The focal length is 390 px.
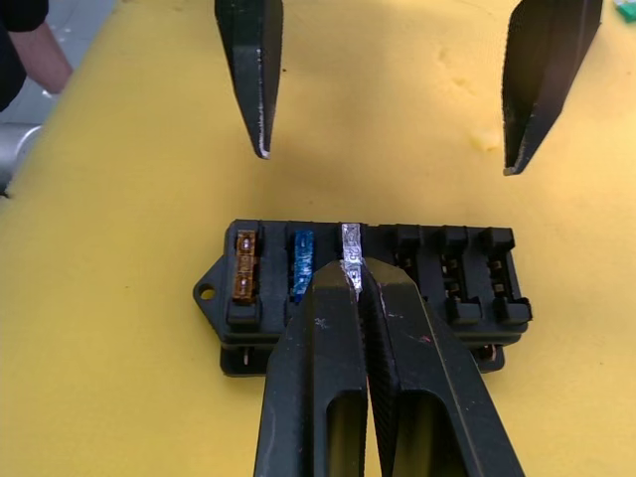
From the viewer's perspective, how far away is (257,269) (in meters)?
0.120

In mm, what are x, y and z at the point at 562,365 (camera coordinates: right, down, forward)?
(83, 44, 135)

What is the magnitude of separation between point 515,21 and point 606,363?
0.118m

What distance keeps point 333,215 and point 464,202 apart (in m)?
0.055

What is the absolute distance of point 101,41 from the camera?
17.6 cm

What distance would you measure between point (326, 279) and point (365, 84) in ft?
0.414

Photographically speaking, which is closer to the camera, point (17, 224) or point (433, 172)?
point (17, 224)

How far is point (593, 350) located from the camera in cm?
13.8

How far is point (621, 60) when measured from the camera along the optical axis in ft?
0.692

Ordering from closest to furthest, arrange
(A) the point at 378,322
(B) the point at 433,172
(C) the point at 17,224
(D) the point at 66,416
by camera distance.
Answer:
(A) the point at 378,322
(D) the point at 66,416
(C) the point at 17,224
(B) the point at 433,172

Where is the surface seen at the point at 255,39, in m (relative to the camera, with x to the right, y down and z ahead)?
(-0.017, -0.050, 0.097)

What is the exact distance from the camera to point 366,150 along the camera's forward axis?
0.536 ft

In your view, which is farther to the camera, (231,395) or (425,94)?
(425,94)

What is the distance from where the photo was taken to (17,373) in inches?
4.49

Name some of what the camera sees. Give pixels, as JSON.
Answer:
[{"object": "clear fuse", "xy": [350, 241]}]

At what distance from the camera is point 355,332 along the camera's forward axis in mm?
66

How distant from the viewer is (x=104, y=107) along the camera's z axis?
0.521ft

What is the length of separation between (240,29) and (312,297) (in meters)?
0.070
